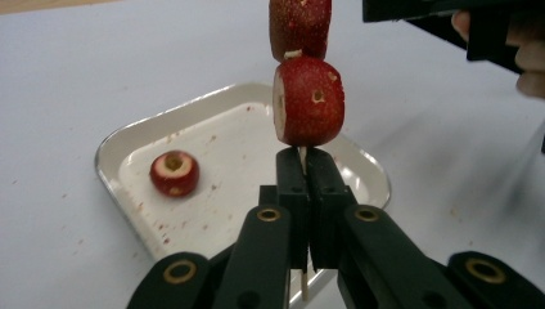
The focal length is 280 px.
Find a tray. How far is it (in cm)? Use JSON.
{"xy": [219, 126], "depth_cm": 22.1}
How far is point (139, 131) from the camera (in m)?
0.19
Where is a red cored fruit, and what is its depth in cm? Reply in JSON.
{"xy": [175, 166], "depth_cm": 17.0}
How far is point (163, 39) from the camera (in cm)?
30.4
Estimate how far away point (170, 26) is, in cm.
32.6
